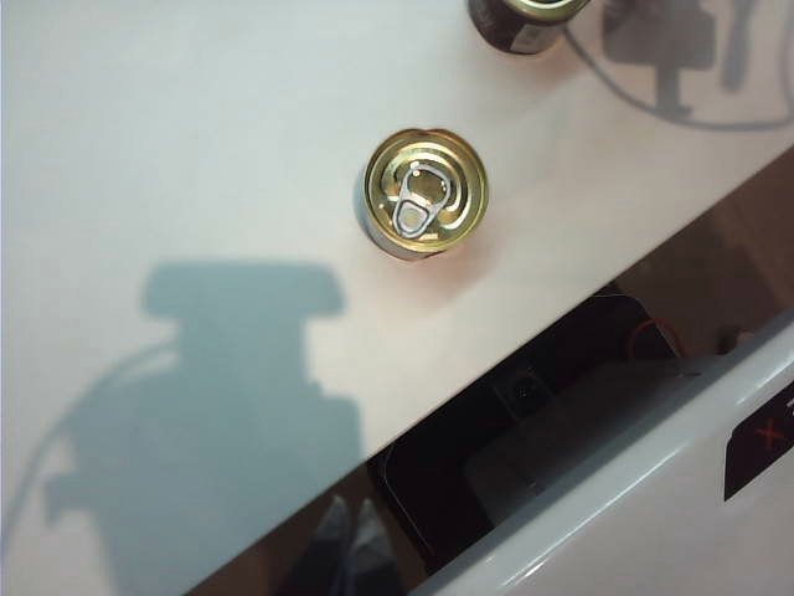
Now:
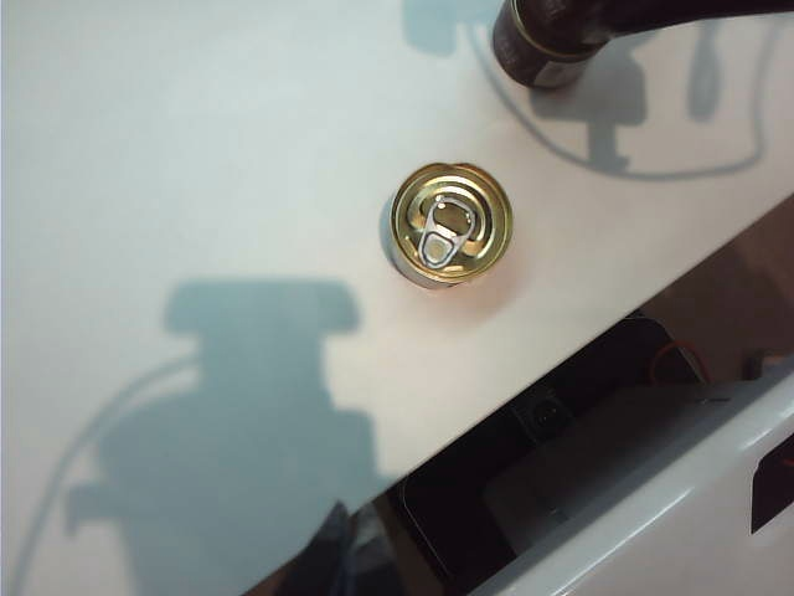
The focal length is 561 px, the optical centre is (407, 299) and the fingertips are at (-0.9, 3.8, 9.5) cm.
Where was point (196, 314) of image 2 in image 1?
[174, 298]
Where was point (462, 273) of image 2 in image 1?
[438, 242]
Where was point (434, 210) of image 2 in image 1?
[409, 178]
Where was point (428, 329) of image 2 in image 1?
[405, 301]
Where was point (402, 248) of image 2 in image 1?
[376, 218]
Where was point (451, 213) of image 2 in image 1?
[426, 180]
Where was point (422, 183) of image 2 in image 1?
[396, 149]
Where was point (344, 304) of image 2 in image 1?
[326, 286]
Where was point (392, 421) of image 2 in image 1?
[370, 397]
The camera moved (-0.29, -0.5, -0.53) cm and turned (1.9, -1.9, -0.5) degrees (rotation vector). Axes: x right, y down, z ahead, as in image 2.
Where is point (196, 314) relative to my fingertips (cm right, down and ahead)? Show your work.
Same point in image 1: (174, 298)
Lens distortion: small
Corrected for the turn = (174, 298) rotated by (-1.9, 1.9, 0.5) degrees = (195, 315)
Parallax in x = 195 - 196 = -1 px, too small to triangulate
Depth ≈ 26.9 cm
Right of the camera = (x - centre x) × depth / focal length = (196 - 407) × 26.9 / 561 = -10.1 cm
Down from the camera = (y - centre y) × depth / focal length = (314 - 299) × 26.9 / 561 = 0.7 cm
From the fingertips = (right, down, depth) - fingertips = (-10.1, 0.7, 26.9) - (-0.9, 3.8, 9.5) = (-9.2, -3.1, 17.4) cm
Between the fingers? no
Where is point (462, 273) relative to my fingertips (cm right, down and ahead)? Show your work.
Same point in image 1: (438, 242)
Lens distortion: small
Corrected for the turn = (438, 242) rotated by (-1.9, 1.9, 0.5) degrees = (457, 261)
Parallax in y = 261 - 273 = -12 px
Pixels from centre = 261 - 299 = -38 px
Depth = (focal length × move down - pixels from centre × move ahead) / parallax = (561 × (-0.5) - (-38) × (-0.53)) / (-12) = (-280.5 - 20.14) / (-12) = -300.64 / (-12) = 25.1 cm
Right of the camera = (x - centre x) × depth / focal length = (462 - 407) × 25.1 / 561 = 2.5 cm
Down from the camera = (y - centre y) × depth / focal length = (273 - 299) × 25.1 / 561 = -1.2 cm
From the fingertips = (right, down, depth) - fingertips = (2.5, -1.2, 25.1) - (-0.9, 3.8, 9.5) = (3.4, -5.0, 15.6) cm
Between the fingers? no
